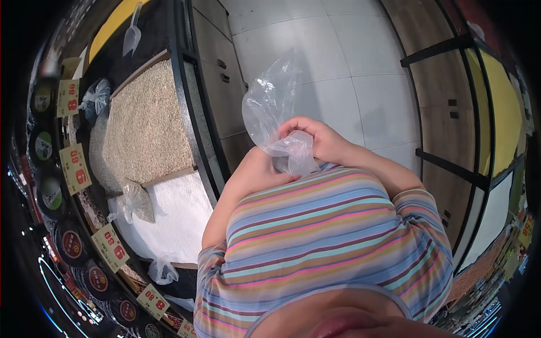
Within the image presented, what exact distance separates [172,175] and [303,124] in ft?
1.468

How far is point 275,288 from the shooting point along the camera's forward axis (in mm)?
156

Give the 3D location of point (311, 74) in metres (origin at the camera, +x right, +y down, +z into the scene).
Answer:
(0.279, -0.738, 1.100)

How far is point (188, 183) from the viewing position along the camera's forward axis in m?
0.533

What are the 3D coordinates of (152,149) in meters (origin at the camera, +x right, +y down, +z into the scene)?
(-0.401, -0.083, 0.472)

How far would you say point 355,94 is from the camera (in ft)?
3.564

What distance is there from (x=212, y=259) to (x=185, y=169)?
34.2 centimetres

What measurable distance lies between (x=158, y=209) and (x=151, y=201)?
4.0 cm

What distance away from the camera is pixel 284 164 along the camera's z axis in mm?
318

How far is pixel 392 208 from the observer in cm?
20.2

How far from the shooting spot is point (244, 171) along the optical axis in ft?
1.008

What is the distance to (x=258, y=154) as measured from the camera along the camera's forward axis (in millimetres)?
301

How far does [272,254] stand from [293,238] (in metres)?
0.032

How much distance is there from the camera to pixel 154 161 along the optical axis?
48.7 centimetres

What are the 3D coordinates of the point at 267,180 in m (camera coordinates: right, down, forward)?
(-0.010, 0.009, 0.301)

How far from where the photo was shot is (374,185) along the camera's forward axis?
0.737ft
